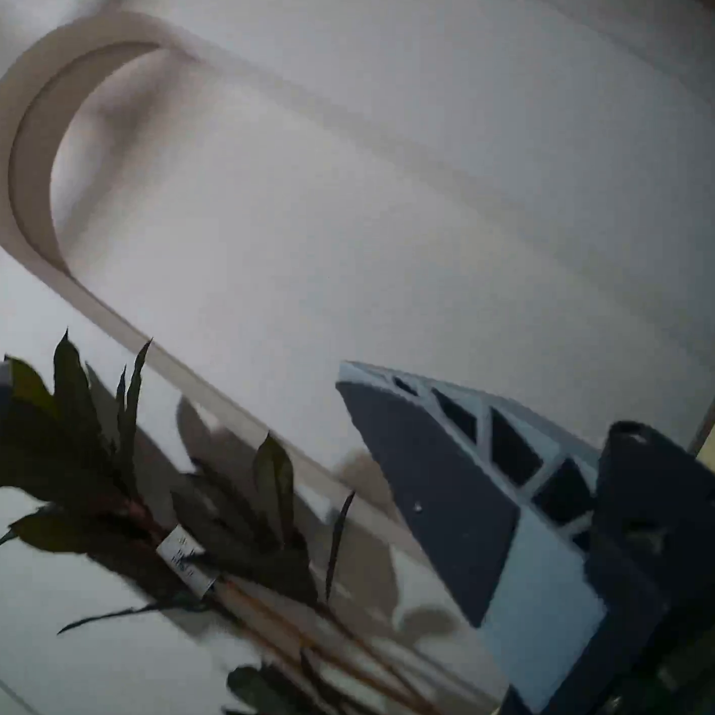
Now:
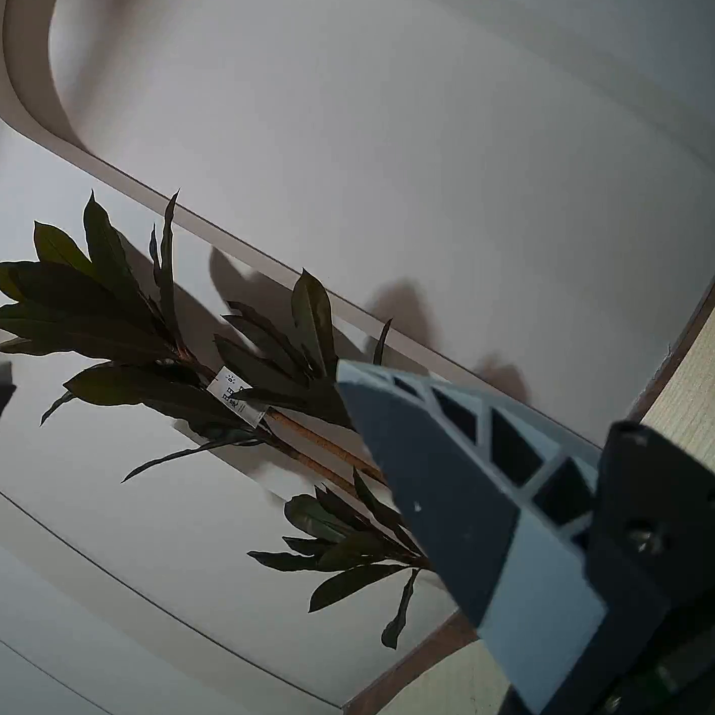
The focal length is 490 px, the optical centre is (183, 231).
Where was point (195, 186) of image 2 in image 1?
[173, 326]
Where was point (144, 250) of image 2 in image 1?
[112, 390]
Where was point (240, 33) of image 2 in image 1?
[231, 187]
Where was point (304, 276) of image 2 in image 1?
[268, 440]
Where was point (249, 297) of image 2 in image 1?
[212, 455]
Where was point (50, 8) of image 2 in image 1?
[58, 141]
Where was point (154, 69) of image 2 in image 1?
[147, 209]
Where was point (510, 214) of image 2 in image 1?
[482, 388]
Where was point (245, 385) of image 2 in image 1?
[197, 548]
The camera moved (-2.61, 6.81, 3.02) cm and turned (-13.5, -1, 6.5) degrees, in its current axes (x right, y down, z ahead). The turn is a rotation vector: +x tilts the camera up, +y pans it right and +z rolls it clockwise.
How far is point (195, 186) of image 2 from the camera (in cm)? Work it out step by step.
Same point in image 1: (173, 326)
Lens distortion: small
Without the rotation = (173, 326) rotated by (13.5, 1, -6.5) degrees = (186, 210)
Disparity in y = 210 − 186 = 24 px
Pixels from centre = 210 − 231 = -21 px
Depth = (focal length × move down − pixels from centre × move ahead) / disparity = (490 × 6.81 − (-21) × 3.02) / 24 = (3336.9 − (-63.42)) / 24 = 3400.32 / 24 = 141.7 cm
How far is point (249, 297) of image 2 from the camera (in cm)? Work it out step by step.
Same point in image 1: (212, 455)
Lens distortion: small
Without the rotation = (212, 455) rotated by (13.5, 1, -6.5) degrees = (235, 323)
Disparity in y = 323 − 297 = 26 px
Pixels from centre = 323 − 231 = 92 px
Depth = (focal length × move down − pixels from centre × move ahead) / disparity = (490 × 6.81 − 92 × 3.02) / 26 = (3336.9 − 277.84) / 26 = 3059.06 / 26 = 117.7 cm
